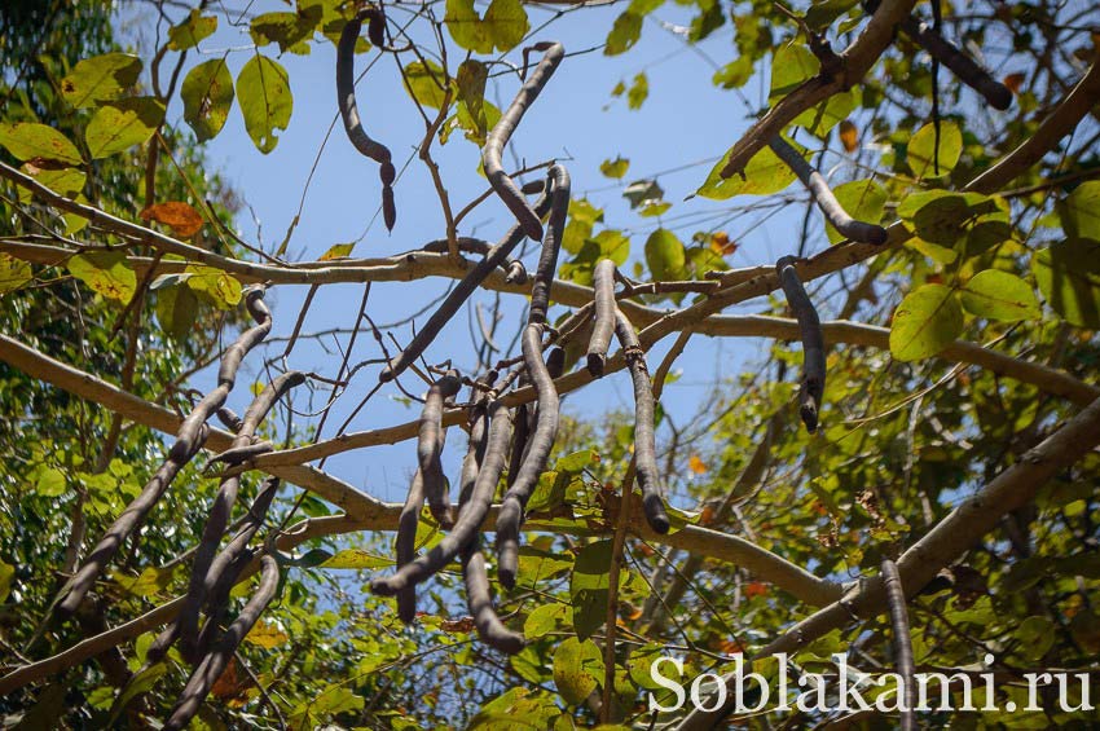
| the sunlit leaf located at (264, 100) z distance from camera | 1.4 m |
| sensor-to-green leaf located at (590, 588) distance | 1.3 m |
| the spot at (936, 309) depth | 1.2 m |
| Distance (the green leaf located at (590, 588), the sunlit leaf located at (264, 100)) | 0.6 m |
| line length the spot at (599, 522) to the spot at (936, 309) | 0.3 m |
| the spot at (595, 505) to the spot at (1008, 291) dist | 0.4 m |
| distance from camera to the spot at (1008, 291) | 1.2 m |
